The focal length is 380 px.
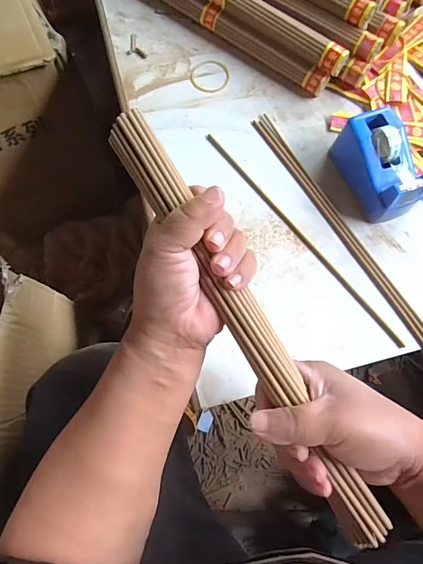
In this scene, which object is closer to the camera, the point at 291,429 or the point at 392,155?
the point at 291,429

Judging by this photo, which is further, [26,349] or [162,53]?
[162,53]

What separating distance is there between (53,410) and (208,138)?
1.033 feet

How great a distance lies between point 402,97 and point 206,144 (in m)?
0.229

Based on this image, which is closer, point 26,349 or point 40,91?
point 26,349

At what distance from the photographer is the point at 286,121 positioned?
42.3 cm

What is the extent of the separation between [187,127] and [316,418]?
12.94 inches

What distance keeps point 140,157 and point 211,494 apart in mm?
656

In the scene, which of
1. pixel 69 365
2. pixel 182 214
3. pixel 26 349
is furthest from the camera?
pixel 26 349

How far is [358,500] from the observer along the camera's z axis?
244 mm

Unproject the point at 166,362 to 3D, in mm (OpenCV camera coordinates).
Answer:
(-30, 53, 249)

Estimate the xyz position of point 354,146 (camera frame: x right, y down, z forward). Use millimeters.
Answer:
(139, -132, 367)

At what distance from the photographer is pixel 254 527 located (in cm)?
68.1

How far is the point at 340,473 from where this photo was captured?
0.806ft

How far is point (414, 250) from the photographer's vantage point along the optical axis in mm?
382

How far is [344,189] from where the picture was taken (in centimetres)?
40.0

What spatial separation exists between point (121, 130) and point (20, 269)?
0.690 meters

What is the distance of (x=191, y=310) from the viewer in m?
0.244

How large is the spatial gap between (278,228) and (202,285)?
0.544 ft

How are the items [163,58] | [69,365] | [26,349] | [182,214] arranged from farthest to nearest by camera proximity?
1. [163,58]
2. [26,349]
3. [69,365]
4. [182,214]

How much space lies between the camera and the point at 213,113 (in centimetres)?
42.3

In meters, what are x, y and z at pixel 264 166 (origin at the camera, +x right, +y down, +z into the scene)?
(0.057, -0.124, 0.405)

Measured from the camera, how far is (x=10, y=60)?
0.480 meters
